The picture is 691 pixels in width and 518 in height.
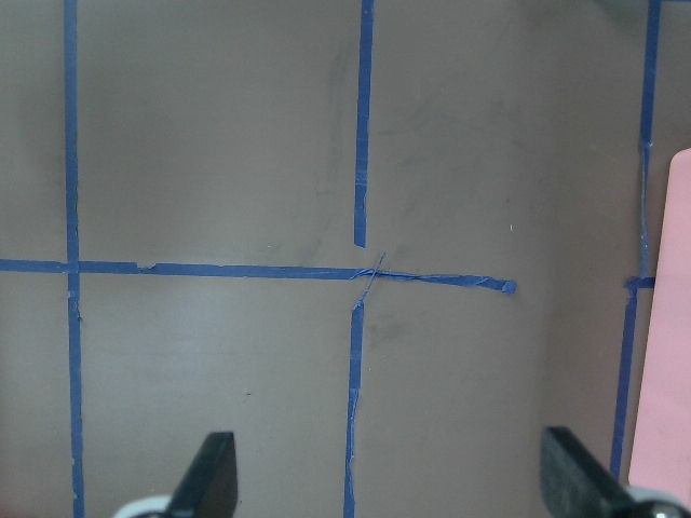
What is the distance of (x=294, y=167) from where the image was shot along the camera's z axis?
416mm

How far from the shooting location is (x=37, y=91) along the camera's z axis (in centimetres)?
40.8

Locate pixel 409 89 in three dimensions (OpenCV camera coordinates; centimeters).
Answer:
(5.1, -14.1, 41.0)

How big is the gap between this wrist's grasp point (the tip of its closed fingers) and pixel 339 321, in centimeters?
26.9

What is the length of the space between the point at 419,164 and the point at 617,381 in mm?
255

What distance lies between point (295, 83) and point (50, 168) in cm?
21.5

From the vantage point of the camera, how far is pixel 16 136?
1.352ft

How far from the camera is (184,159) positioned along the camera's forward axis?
0.415 metres

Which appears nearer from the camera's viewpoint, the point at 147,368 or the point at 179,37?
the point at 179,37

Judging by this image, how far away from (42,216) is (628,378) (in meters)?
0.519

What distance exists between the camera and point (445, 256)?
0.424 meters

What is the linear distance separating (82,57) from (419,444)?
16.94 inches

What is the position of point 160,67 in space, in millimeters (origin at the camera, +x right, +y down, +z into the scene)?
(-152, -157, 407)

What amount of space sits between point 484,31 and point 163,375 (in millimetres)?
393

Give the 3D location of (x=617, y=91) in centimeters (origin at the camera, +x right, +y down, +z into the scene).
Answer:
(22.2, -14.0, 41.1)

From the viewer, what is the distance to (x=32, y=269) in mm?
423

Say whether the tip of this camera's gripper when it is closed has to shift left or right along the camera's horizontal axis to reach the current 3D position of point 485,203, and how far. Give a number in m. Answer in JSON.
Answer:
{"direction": "right", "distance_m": 0.104}

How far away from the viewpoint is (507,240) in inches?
16.64

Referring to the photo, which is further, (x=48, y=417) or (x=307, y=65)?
(x=48, y=417)

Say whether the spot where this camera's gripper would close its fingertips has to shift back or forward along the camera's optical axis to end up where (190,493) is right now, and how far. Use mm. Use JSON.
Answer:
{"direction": "back", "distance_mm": 47}

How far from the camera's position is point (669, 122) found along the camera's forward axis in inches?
16.28

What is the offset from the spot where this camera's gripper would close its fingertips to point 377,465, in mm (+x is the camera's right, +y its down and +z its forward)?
(15, 123, 281)

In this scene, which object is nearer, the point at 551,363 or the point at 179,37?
the point at 179,37

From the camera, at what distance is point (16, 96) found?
40.9 cm

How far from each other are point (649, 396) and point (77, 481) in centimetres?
50.1
